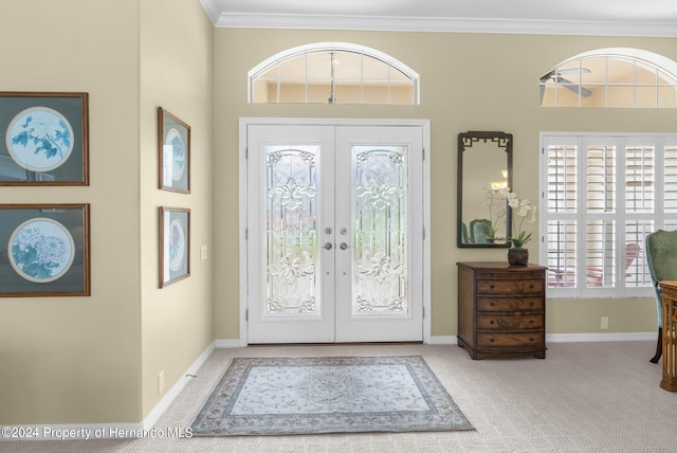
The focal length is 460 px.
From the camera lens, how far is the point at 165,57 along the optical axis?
298 cm

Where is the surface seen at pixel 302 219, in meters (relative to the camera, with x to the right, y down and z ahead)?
(-0.35, -0.07, 4.42)

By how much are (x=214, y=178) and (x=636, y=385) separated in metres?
3.90

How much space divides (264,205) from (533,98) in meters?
2.85

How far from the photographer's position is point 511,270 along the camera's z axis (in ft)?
13.0

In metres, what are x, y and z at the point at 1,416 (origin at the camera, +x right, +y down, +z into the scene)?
(-1.89, 1.07, 2.56)

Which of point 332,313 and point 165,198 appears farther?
point 332,313

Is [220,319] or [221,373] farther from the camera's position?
[220,319]

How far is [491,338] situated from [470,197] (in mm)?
1343

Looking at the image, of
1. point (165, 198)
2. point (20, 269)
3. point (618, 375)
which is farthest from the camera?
point (618, 375)

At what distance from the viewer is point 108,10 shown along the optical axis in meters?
2.54

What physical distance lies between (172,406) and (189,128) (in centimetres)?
201

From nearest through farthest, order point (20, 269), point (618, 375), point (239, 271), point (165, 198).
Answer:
point (20, 269) < point (165, 198) < point (618, 375) < point (239, 271)

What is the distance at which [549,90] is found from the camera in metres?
4.61

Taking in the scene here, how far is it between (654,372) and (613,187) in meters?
1.79

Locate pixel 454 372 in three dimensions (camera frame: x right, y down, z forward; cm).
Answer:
(94, 118, 370)

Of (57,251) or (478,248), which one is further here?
(478,248)

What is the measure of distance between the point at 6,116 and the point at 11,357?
1.33 m

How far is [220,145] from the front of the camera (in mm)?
4379

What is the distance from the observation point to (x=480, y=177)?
14.6 feet

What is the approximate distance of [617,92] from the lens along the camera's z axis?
466 centimetres

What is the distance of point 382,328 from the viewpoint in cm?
447

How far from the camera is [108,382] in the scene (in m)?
2.60
